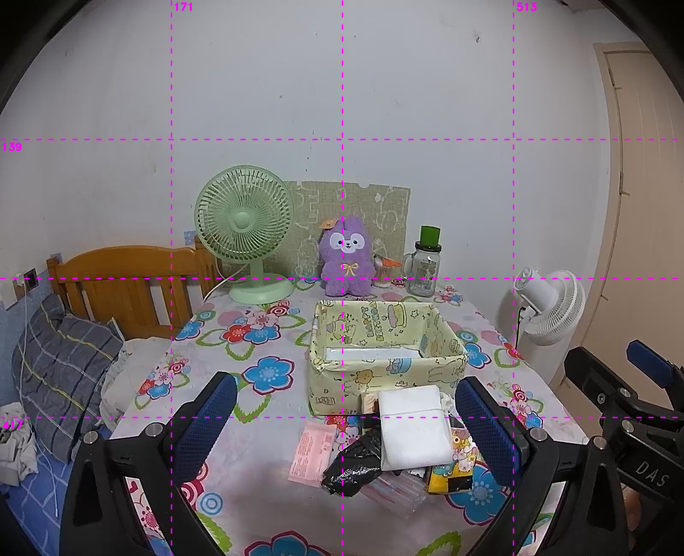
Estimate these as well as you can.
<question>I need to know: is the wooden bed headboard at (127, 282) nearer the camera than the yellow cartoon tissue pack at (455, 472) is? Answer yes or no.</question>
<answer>no</answer>
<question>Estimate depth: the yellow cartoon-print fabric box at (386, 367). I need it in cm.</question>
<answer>28.9 cm</answer>
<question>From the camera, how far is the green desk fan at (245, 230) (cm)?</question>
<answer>49.8 cm</answer>
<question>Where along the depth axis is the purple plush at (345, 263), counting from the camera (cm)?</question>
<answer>65.8 cm</answer>
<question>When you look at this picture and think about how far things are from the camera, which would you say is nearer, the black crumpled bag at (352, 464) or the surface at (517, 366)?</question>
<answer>the black crumpled bag at (352, 464)</answer>
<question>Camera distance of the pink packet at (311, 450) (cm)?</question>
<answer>26.7 cm</answer>
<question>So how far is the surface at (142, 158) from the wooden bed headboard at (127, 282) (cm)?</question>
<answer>42.7 cm</answer>
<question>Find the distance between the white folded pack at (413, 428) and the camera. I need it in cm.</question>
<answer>22.7 cm</answer>
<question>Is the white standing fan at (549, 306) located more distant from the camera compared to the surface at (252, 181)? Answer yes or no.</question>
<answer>yes</answer>
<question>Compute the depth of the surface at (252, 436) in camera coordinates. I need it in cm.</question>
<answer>28.4 cm</answer>
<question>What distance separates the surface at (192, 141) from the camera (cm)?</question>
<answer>57.5 cm</answer>
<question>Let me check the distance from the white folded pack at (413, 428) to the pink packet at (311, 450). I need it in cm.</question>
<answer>12.2 cm</answer>
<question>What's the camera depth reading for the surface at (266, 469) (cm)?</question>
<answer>24.5 cm</answer>
